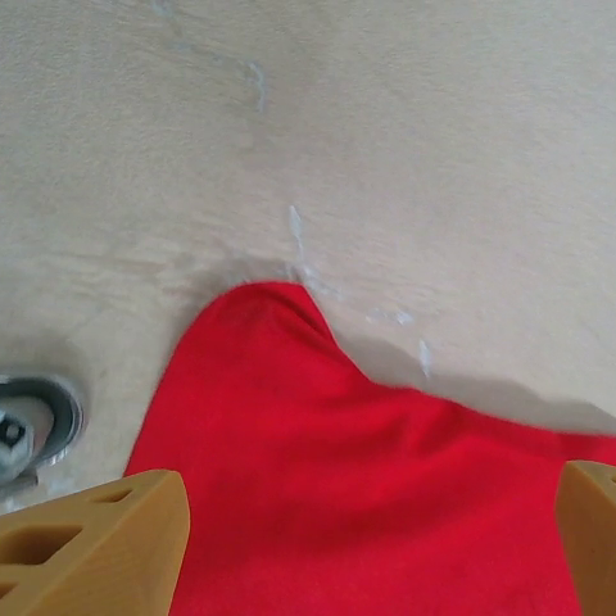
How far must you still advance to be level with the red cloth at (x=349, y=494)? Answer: About 2.1 inches along the axis.
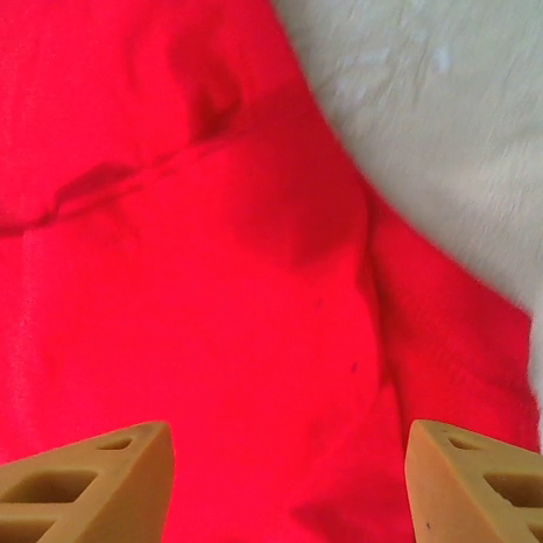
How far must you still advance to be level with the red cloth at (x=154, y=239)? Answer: About 3.0 inches along the axis.
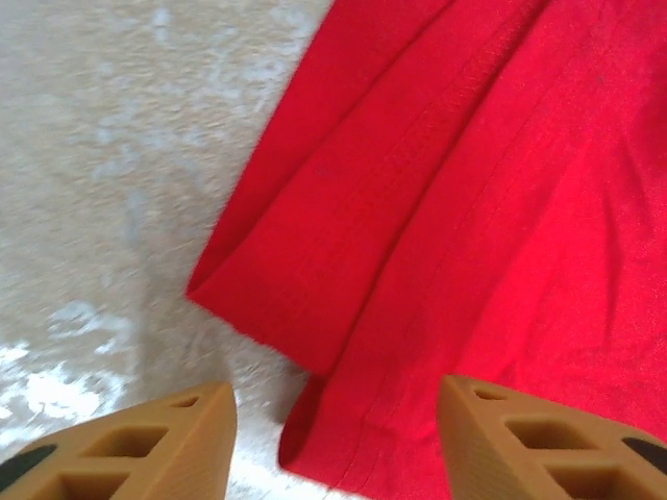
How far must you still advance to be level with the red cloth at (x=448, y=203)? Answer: About 1.2 inches along the axis.
